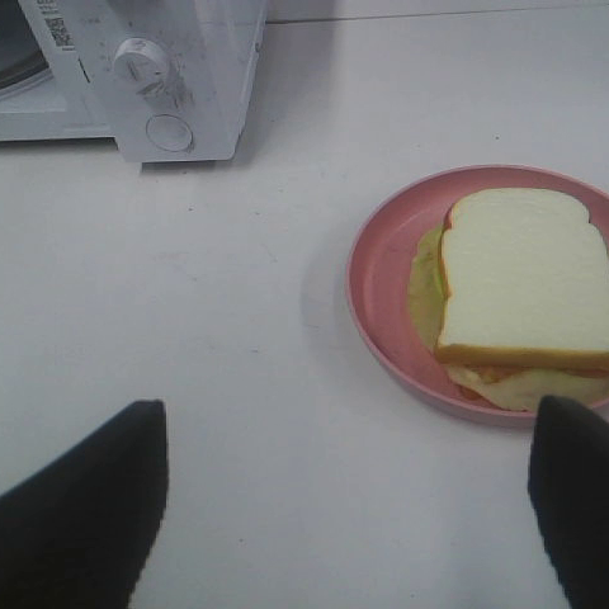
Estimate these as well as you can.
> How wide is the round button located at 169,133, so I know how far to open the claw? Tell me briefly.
My estimate is 3.6 centimeters.
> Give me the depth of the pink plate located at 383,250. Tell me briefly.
It's 46.1 centimeters away.
